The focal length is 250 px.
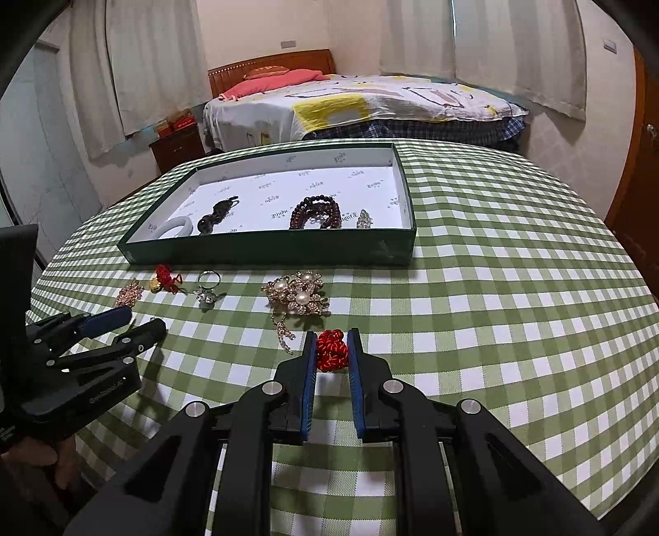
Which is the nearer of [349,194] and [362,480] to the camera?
[362,480]

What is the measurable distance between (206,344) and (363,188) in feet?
0.784

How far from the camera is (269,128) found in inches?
26.19

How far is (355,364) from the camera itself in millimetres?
89

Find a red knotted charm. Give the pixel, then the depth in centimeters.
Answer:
(331, 351), 11.4 centimeters

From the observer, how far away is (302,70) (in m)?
1.756

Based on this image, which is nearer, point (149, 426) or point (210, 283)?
point (149, 426)

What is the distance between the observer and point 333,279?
197 mm

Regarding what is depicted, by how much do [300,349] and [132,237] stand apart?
10.86 inches

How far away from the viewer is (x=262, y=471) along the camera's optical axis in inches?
1.67

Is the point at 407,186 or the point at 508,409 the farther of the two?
the point at 407,186

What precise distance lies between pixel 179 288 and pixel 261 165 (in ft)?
0.789

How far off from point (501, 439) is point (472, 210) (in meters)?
0.261

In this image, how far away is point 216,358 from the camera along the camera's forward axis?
6.16 inches

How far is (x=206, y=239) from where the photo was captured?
0.657 feet

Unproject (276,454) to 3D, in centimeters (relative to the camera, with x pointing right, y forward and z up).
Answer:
(-3.1, 11.0, -9.8)

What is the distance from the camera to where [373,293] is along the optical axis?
0.602 ft

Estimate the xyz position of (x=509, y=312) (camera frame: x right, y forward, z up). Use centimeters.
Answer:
(13.2, 15.4, -2.7)
